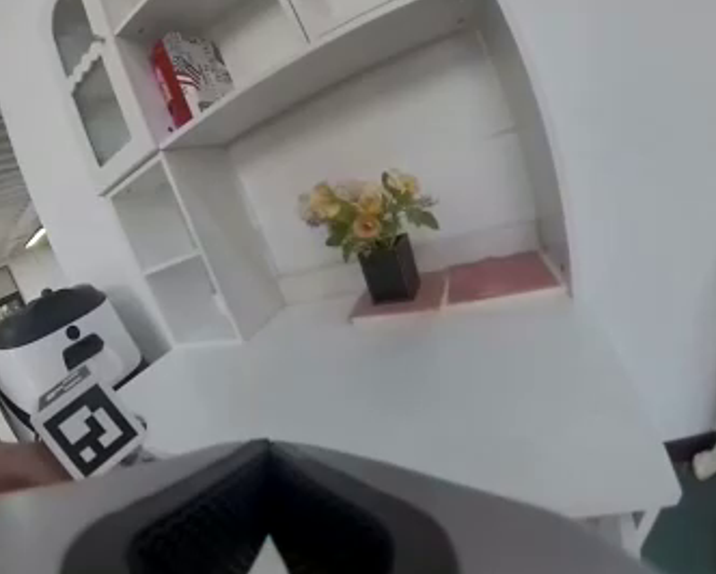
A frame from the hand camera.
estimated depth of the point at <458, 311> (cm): 60.0
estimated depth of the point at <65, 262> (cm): 128.8
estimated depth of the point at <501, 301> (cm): 57.3
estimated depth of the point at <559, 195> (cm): 47.0
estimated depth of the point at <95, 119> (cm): 61.9
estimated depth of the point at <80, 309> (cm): 89.7
